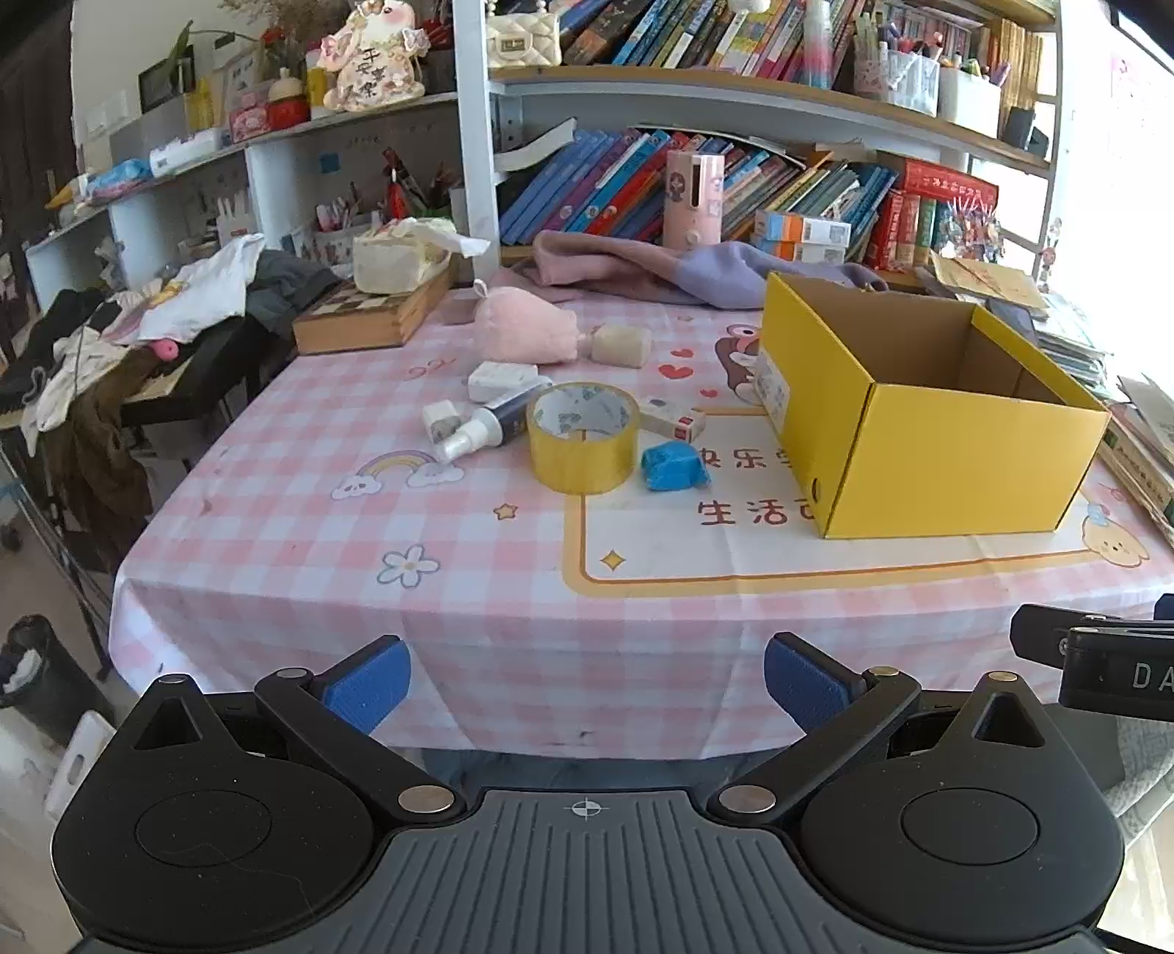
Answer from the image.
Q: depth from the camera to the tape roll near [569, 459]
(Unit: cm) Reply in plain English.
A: In camera coordinates, the tape roll near [569, 459] has a depth of 37.1 cm.
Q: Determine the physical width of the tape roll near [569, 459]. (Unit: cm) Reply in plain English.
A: The estimated width of the tape roll near [569, 459] is 7.5 cm.
